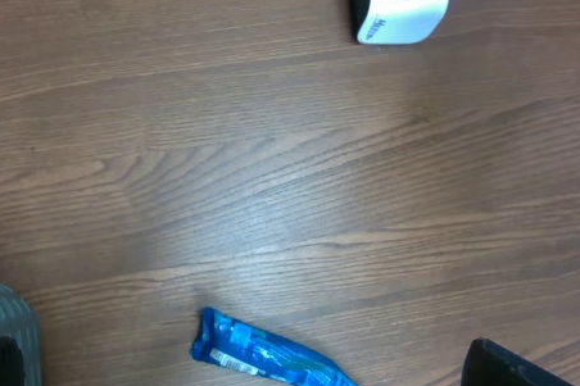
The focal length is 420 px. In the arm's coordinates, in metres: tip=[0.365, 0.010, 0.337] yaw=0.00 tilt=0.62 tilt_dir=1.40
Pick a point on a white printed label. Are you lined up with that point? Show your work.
White printed label: at (227, 360)
Where the gripper would land, going straight down: (195, 296)
Error right in the image ≈ 0.031 m
Error up in the image ≈ -0.060 m
Image right, in the arm's axes = (cos(yaw), sin(yaw)) = (cos(0.00), sin(0.00)) = (1.000, 0.000)
Image up, in the arm's axes = (-sin(yaw), cos(yaw)) = (0.000, 1.000)
Move = error right × image right + error up × image up = 0.031 × (1.000, 0.000) + (-0.060) × (0.000, 1.000) = (0.031, -0.060) m
Goal = tip + move = (0.365, 0.010) + (0.031, -0.060) = (0.396, -0.050) m
Length of the move = √(0.031² + (-0.060)²) = 0.068 m
Lined up (within 0.02 m)? 0.068 ≥ 0.02, so no
